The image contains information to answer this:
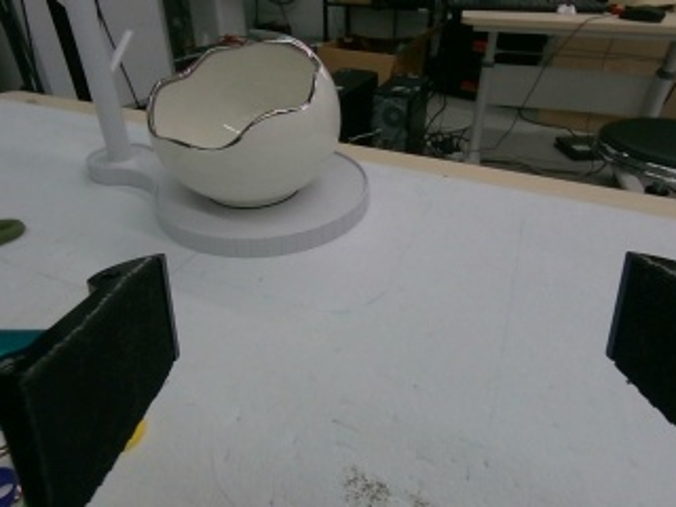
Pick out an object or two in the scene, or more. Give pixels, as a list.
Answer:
- bowl (246, 117)

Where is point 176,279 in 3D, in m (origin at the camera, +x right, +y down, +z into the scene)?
(-0.101, 0.016, 0.287)

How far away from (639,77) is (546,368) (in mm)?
2085

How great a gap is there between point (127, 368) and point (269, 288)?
20.8cm

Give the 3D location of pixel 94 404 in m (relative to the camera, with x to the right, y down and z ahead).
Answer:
(-0.034, 0.021, 0.063)

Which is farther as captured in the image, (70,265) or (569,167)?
(569,167)

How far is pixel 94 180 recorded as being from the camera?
1.319 ft

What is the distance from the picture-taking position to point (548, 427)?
20.0 cm

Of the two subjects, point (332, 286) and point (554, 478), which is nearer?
point (554, 478)

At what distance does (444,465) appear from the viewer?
0.186 meters

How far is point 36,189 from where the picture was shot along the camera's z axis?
38.9cm

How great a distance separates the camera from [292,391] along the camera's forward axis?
0.217 metres

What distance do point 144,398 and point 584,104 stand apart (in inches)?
88.69

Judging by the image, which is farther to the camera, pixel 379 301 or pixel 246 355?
pixel 379 301

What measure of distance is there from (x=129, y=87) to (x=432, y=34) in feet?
5.367

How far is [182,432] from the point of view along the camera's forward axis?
7.87 inches

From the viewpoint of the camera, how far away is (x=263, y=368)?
229mm

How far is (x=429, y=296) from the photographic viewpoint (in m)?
0.273
